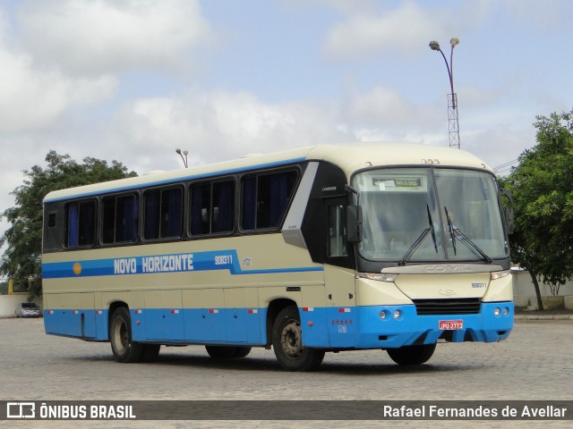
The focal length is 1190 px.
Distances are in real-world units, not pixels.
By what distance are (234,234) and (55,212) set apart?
7.45 metres

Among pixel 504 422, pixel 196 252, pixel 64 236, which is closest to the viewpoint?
pixel 504 422

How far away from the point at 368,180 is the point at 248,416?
6.76 m

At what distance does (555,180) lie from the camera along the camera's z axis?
4200 centimetres

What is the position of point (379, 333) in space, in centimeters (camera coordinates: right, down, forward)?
(134, 173, 1720)

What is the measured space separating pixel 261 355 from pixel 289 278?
6836mm

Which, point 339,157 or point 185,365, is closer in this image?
point 339,157

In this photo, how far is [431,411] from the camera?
38.8 ft

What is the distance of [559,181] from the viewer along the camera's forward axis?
42.0m

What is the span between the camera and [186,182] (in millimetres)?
21578

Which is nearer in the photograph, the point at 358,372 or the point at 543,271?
the point at 358,372

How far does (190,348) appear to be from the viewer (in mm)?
29812

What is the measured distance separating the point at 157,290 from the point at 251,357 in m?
3.24

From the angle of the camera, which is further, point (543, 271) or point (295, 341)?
point (543, 271)

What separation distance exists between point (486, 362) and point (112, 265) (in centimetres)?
792

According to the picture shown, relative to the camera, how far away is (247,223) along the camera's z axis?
1978cm

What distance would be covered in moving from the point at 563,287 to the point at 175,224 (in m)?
35.3

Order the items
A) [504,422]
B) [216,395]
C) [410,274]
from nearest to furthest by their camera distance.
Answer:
[504,422] → [216,395] → [410,274]

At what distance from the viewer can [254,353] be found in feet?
86.2

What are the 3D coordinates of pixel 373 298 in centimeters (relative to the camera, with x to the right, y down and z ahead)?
(126, 122, 1725)

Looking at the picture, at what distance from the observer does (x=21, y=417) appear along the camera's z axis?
1205cm

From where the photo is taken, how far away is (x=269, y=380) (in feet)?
55.7

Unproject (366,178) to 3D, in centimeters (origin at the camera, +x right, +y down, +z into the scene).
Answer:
(120, -54, 1784)
